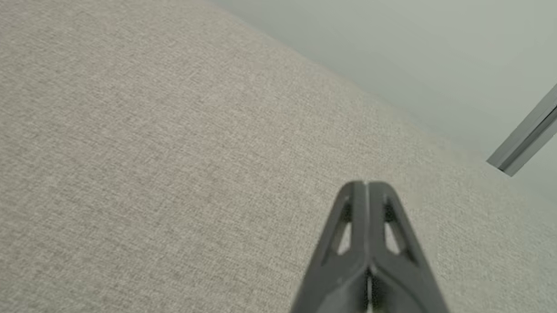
**depth from camera for the surface at (100, 296)**
Approximately 19.4 centimeters.

**Which of the surface at (89, 254) and the surface at (176, 203) is at the front, depth-wise?**
The surface at (89, 254).

**From the surface at (100, 296), how far is the surface at (531, 177)?**
Approximately 73.6 centimeters.

**How far is the surface at (328, 163) from where the picture was taken?**
Approximately 31.5 centimeters.

**Could you figure out which of the surface at (205, 70) and the surface at (531, 177) is farther away?**
The surface at (531, 177).

